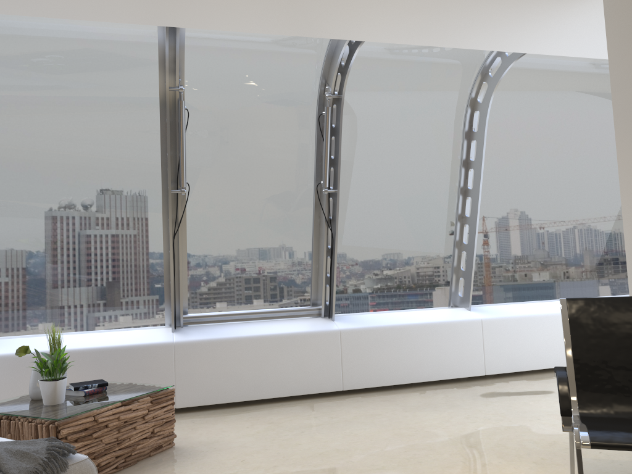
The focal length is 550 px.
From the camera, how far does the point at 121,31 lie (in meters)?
4.40

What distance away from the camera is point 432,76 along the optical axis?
17.7 feet

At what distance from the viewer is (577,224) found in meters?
6.40

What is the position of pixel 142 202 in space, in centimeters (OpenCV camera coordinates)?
(-159, -32, 502)

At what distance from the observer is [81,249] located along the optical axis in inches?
195

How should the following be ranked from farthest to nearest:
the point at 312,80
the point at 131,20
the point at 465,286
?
1. the point at 465,286
2. the point at 312,80
3. the point at 131,20

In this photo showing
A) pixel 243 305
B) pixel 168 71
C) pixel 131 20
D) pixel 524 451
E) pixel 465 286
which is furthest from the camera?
pixel 465 286

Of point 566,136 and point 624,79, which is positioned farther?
point 566,136

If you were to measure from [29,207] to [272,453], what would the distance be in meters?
3.02

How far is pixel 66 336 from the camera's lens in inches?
191

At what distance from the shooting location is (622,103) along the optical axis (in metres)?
3.41

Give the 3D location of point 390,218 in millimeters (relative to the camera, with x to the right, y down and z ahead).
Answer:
(778, -191, 5729)

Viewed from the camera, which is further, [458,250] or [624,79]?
[458,250]

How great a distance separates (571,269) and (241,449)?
4624 mm

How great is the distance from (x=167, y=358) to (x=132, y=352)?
0.98 feet

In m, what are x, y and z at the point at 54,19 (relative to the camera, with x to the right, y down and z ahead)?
(-2.01, -1.67, 4.21)

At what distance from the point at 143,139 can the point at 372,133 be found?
86.6 inches

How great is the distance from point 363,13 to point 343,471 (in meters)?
2.93

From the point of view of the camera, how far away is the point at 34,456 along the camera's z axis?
7.16ft

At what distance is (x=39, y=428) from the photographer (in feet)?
10.1

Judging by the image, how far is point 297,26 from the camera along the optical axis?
151 inches

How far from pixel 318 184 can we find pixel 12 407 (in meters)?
3.08
